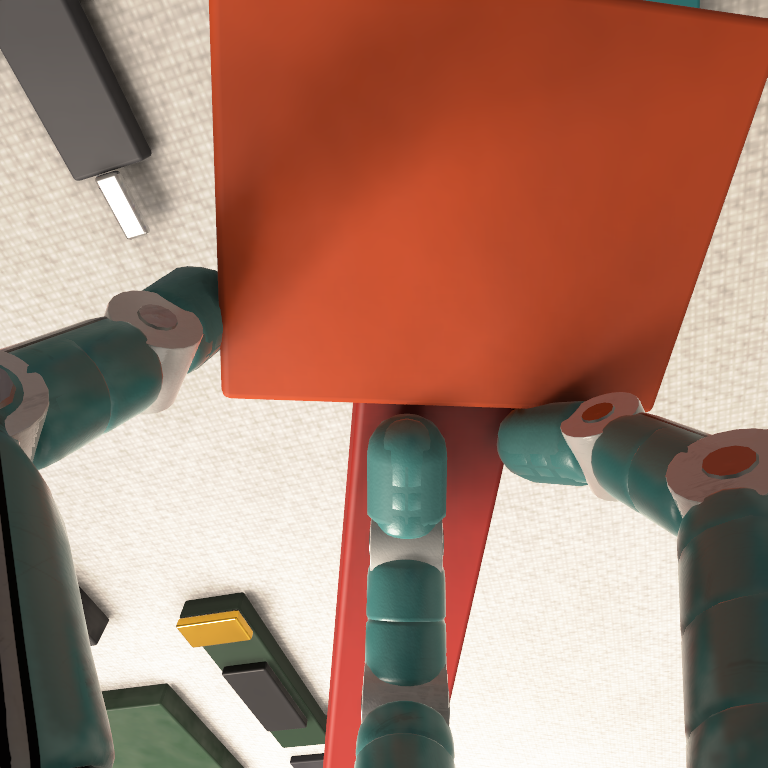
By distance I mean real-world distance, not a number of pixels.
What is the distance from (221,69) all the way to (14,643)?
0.087 metres

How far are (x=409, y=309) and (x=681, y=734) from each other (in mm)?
617

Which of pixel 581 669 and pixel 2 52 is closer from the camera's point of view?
pixel 2 52

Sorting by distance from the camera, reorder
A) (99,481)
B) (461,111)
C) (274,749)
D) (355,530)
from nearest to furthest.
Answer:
(461,111) < (355,530) < (99,481) < (274,749)

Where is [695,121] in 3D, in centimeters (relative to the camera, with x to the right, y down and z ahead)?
(5.8, -4.9, 10.4)

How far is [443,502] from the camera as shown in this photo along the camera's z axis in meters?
0.126

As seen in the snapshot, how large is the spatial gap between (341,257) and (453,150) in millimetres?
28

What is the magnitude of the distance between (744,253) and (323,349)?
0.254 m

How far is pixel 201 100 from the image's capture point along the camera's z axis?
0.810ft

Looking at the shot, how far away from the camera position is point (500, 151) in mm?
103

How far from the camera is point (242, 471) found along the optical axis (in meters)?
0.369

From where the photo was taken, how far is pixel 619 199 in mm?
109

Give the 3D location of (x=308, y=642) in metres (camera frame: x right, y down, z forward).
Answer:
(-0.064, 0.220, 0.476)

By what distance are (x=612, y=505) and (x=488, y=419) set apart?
27.7 cm

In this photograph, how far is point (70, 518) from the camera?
0.401 meters

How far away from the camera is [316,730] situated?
0.528m

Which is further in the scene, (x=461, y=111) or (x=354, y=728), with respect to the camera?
(x=354, y=728)

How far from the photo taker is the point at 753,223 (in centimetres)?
26.7

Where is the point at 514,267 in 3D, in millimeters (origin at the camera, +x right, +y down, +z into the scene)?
(26, -24, 113)

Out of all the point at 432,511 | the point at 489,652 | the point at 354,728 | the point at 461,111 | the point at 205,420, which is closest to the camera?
the point at 461,111

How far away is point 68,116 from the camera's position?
241mm

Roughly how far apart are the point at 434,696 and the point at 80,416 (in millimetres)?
87
